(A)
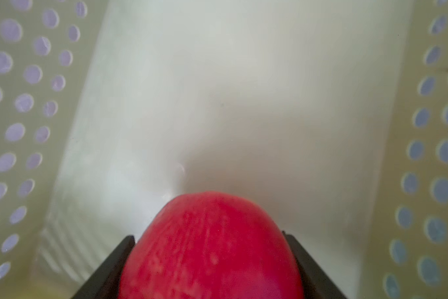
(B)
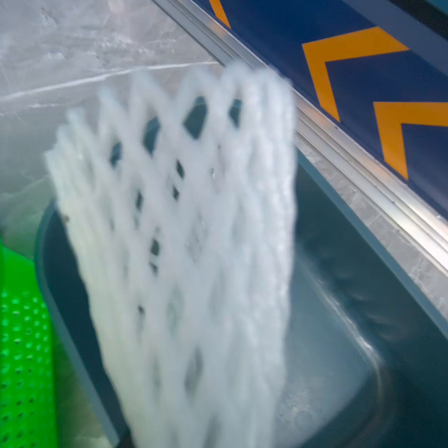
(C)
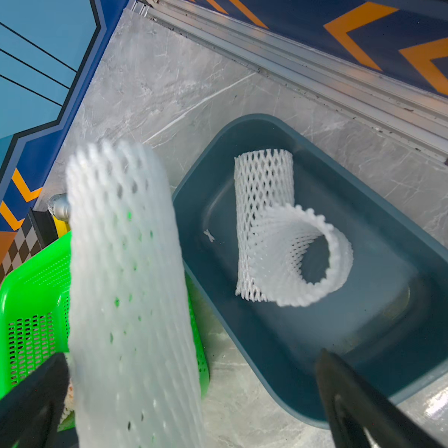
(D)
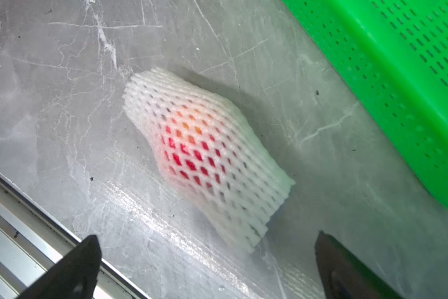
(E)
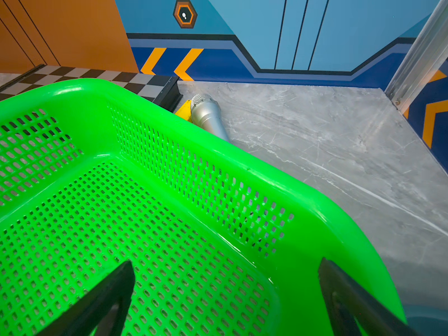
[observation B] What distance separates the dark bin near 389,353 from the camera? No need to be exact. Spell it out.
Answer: seventeen centimetres
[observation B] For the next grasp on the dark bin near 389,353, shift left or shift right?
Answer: right
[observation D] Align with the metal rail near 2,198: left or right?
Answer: left
